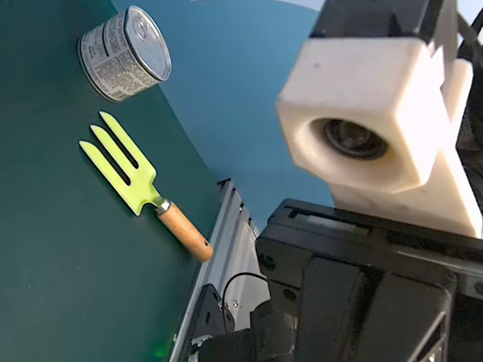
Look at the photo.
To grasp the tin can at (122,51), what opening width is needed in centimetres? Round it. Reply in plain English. The physical width of the tin can at (122,51) comes out to 9 centimetres.
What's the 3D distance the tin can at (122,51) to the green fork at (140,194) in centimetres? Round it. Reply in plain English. The tin can at (122,51) and the green fork at (140,194) sit about 13 centimetres from each other.
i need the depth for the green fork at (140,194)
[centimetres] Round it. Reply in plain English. The green fork at (140,194) sits 44 centimetres from the camera.
